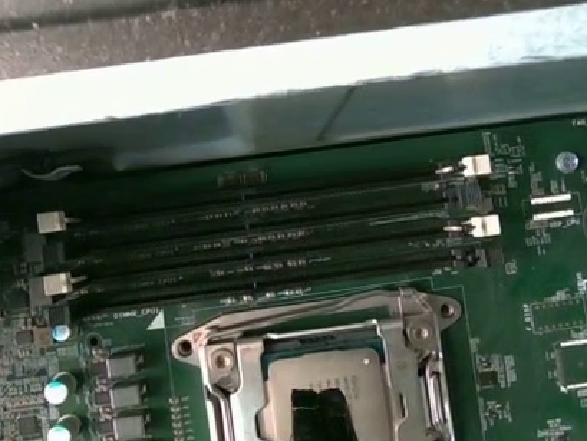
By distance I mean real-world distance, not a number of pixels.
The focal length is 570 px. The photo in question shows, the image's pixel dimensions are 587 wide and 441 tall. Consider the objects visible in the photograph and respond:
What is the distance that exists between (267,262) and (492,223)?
0.077m

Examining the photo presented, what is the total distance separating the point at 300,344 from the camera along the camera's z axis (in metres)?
0.201

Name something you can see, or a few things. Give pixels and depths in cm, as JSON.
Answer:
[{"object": "metal case wall", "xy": [279, 75], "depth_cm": 5.6}, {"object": "cpu cover", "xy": [215, 355], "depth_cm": 19.6}]

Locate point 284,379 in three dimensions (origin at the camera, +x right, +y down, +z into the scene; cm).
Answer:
(-0.3, 5.4, 19.8)

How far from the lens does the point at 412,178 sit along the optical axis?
0.203 m

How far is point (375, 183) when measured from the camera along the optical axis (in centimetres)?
20.3

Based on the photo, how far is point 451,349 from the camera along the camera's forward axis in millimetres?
208

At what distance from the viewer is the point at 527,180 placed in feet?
0.686

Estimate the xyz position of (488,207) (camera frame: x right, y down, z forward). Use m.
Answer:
(0.068, -0.005, 0.199)

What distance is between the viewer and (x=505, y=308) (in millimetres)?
209

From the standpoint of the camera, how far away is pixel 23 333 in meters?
0.201

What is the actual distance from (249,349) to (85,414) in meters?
0.063

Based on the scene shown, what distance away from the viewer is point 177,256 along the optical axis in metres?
0.201

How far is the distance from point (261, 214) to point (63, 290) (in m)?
0.071

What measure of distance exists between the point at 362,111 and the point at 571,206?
4.22 inches
